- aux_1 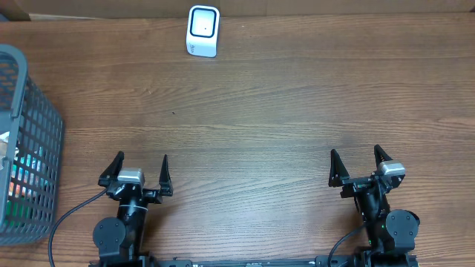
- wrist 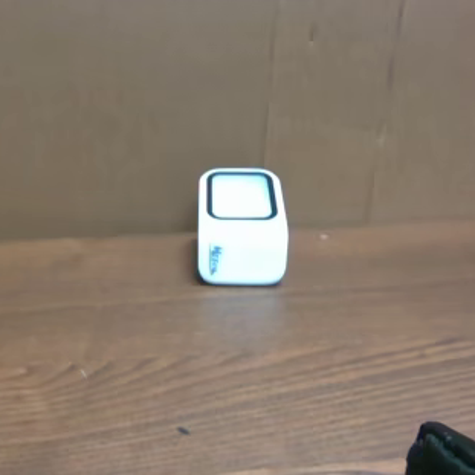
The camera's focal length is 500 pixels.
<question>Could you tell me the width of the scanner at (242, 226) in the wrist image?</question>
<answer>approx. 9.0 centimeters</answer>
